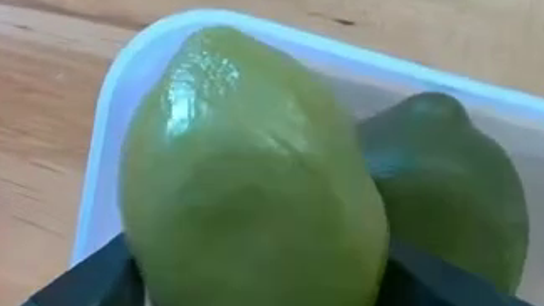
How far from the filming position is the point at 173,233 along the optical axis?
81mm

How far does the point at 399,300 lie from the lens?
0.294ft

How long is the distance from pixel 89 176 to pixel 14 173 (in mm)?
24

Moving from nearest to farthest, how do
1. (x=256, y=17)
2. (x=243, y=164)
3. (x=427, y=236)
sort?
(x=243, y=164) → (x=427, y=236) → (x=256, y=17)

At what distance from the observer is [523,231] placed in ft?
0.389

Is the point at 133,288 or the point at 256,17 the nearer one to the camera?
the point at 133,288

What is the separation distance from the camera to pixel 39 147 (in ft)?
0.521

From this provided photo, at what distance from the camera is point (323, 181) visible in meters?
0.080

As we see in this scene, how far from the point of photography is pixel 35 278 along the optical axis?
0.170m

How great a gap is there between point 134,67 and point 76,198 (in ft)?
0.148

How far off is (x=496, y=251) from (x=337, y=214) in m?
0.049

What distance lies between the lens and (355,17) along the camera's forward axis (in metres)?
0.150

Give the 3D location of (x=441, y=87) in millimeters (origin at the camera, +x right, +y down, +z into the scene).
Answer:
(45, -18, 153)

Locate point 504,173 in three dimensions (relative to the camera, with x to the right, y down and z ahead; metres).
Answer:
(0.047, 0.004, 0.117)

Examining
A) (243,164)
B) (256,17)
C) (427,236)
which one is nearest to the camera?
(243,164)

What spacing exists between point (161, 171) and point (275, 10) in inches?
3.24

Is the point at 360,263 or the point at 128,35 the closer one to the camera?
the point at 360,263

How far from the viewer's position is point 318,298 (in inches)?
3.28

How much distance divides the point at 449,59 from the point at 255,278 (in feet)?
0.317

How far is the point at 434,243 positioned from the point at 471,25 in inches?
2.69

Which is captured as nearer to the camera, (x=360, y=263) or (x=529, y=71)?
(x=360, y=263)

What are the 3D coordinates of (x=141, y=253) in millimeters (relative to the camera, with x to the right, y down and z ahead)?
(-21, 16, 85)

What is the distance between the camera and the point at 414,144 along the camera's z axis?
111mm
